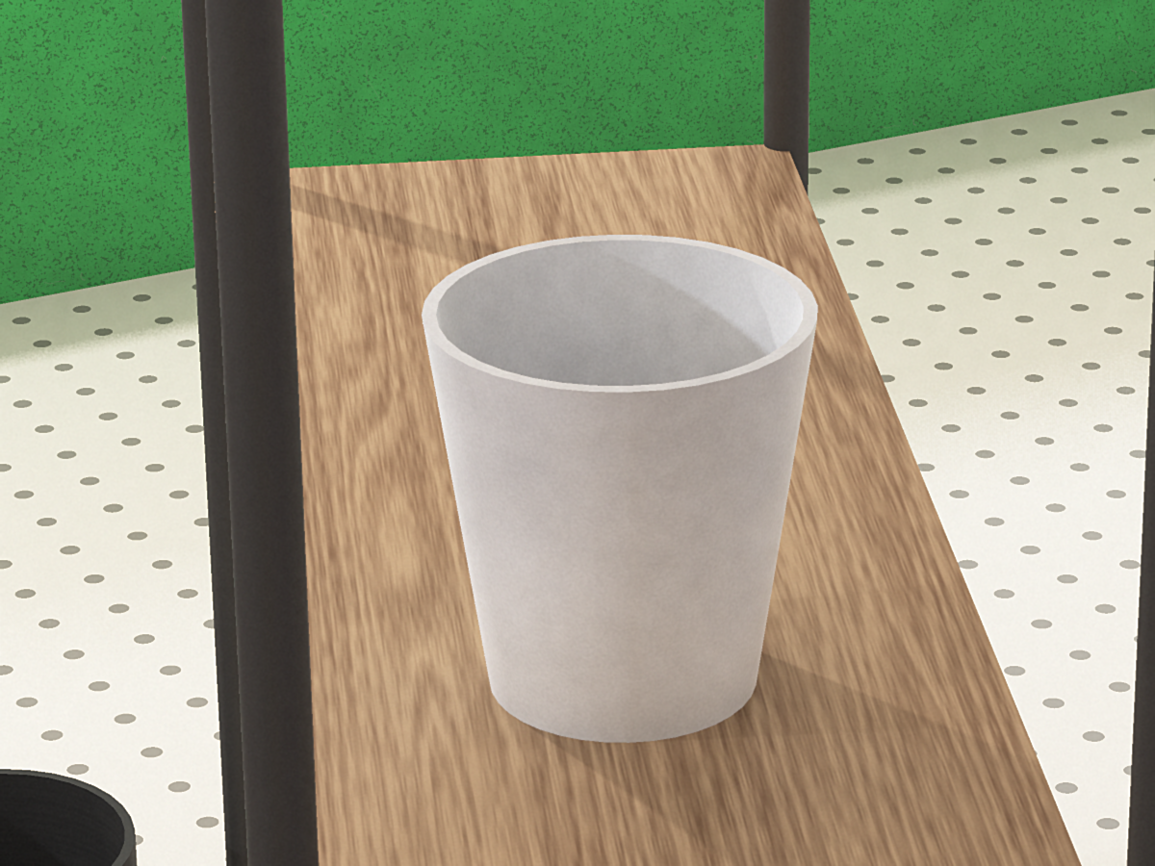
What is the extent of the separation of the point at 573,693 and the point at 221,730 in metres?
0.39

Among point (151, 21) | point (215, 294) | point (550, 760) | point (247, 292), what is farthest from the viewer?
point (151, 21)

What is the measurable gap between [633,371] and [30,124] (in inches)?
36.13

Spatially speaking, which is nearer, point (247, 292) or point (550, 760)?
point (247, 292)

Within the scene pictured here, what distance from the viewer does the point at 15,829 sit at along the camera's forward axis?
1.35 meters

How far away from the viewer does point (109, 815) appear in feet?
4.36

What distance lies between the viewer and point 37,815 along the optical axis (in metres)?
1.35

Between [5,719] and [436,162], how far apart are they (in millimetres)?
384

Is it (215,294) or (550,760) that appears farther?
(215,294)

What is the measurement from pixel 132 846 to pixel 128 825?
1.3 cm

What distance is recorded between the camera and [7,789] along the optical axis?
4.413 feet

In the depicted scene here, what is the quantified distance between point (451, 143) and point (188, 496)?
11.56 inches

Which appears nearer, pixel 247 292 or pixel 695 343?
pixel 247 292

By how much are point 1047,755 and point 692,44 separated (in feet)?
1.80

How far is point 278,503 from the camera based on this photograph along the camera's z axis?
2.508 ft

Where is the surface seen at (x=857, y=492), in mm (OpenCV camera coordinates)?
(66, 14, 1051)

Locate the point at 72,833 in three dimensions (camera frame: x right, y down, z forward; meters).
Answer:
(-0.152, 0.120, 1.345)

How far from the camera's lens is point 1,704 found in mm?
1559

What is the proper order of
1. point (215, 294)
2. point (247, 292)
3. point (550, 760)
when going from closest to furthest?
1. point (247, 292)
2. point (550, 760)
3. point (215, 294)

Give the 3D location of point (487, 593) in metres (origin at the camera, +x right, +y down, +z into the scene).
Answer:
(-0.019, 0.034, 0.941)

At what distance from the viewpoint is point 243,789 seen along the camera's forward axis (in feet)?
4.32

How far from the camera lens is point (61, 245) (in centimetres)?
188.1

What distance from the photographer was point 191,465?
1734 mm
